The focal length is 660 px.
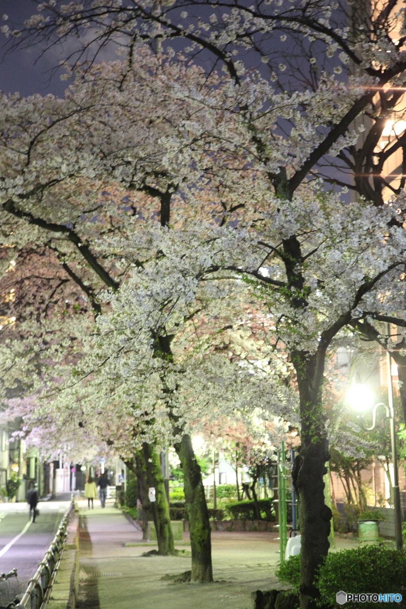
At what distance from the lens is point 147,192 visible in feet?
47.3

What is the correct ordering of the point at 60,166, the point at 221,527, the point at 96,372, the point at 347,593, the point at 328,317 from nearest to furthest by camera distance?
the point at 347,593 → the point at 328,317 → the point at 96,372 → the point at 60,166 → the point at 221,527

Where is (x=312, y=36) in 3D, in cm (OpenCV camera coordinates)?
(186, -456, 1115)

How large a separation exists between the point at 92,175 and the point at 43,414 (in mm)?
6421

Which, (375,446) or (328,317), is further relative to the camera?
(375,446)

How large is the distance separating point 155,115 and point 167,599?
401 inches

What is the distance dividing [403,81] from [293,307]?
6.01 m

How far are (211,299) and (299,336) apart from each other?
8.54 ft

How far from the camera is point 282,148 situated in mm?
10188

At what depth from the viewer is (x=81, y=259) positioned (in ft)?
54.0

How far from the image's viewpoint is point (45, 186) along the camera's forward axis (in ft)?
43.0

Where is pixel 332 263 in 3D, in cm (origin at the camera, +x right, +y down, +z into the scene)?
(165, -52, 834)

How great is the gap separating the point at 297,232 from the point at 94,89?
7.98 m

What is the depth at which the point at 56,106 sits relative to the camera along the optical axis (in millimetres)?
15281

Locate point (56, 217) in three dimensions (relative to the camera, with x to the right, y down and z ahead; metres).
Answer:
(-3.21, -1.90, 14.37)

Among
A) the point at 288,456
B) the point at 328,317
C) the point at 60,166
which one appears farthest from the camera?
the point at 288,456

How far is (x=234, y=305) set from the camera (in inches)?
480

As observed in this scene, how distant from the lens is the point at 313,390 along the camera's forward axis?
8617 millimetres

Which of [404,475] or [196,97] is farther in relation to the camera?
[404,475]

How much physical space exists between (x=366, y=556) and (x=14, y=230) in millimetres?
10754

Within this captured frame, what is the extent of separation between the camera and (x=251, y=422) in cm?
1395

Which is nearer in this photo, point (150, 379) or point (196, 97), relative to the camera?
point (196, 97)

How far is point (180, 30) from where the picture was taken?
10.1m
